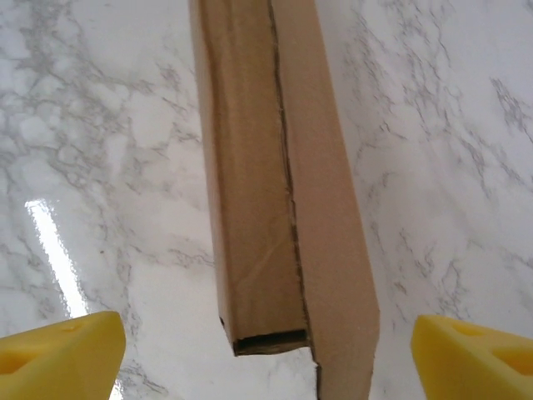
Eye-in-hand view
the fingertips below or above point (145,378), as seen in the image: above
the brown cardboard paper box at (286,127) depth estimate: 0.138 m
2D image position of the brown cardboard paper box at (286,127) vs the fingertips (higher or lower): higher
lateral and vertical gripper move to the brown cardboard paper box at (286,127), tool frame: 0.007 m right; 0.043 m up
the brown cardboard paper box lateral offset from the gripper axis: 0.007 m right
